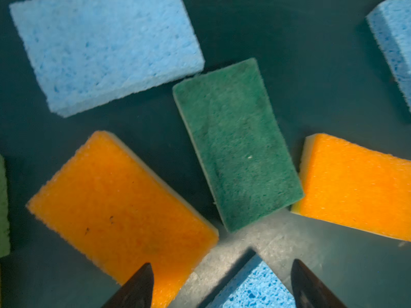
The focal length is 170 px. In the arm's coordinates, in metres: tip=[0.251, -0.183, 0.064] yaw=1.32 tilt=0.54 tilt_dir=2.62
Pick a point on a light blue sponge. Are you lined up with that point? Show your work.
Light blue sponge: pixel (252, 290)
Going straight down, the gripper lands at: (215, 239)
Offset right in the picture ≈ 0.031 m
Offset up in the picture ≈ -0.044 m
Picture right, in the arm's axes = (cos(yaw), sin(yaw)) = (cos(1.32), sin(1.32)) = (0.248, 0.969)
Picture up, in the arm's axes = (-sin(yaw), cos(yaw)) = (-0.969, 0.248)
Move = offset right × picture right + offset up × picture up = 0.031 × (0.248, 0.969) + (-0.044) × (-0.969, 0.248) = (0.050, 0.019) m
Target = tip + move = (0.251, -0.183) + (0.050, 0.019) = (0.301, -0.164) m
Distance to move = √(0.050² + 0.019²) = 0.053 m
Lined up (within 0.02 m)? 0.053 ≥ 0.02, so no
